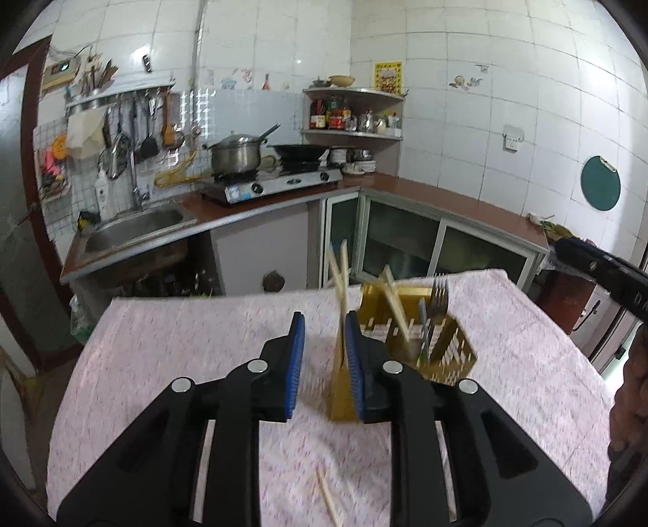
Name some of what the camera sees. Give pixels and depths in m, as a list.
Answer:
- wooden utensil holder (440, 344): 0.296 m
- table (161, 344): 0.349 m
- fork (439, 297): 0.269 m

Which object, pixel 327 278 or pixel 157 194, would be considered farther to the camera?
pixel 327 278

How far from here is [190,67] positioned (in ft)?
2.993

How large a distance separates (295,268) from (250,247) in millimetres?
363

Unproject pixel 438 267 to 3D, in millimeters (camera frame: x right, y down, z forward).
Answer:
(625, 47, 1263)

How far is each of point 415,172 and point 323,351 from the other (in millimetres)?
1699

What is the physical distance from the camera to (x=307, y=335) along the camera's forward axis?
409 millimetres

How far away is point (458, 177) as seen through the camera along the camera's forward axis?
58.92 inches

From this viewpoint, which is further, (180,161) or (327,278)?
(327,278)

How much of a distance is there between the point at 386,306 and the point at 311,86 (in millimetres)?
1845

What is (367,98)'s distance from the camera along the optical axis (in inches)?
61.69

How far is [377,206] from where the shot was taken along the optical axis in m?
1.437

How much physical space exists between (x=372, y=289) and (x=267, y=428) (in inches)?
8.63

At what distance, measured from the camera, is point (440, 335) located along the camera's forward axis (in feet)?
0.958

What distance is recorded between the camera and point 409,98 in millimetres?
1503

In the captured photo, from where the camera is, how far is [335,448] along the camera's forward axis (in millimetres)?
240

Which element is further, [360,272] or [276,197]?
[360,272]

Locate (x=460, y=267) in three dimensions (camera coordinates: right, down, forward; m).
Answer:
(0.719, 0.045, 1.175)
